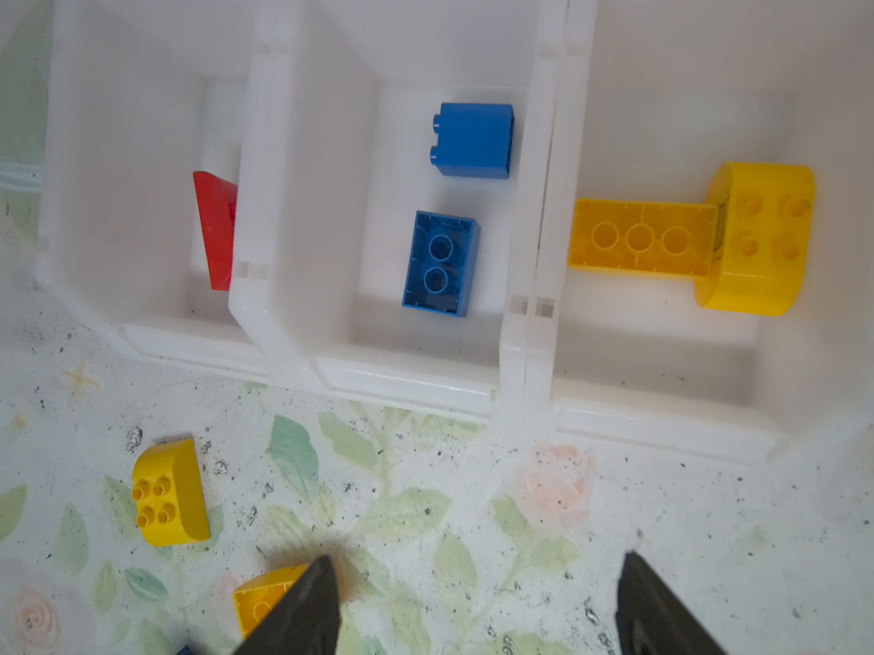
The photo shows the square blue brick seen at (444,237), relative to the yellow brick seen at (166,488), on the right.
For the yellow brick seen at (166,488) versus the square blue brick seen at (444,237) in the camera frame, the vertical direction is down.
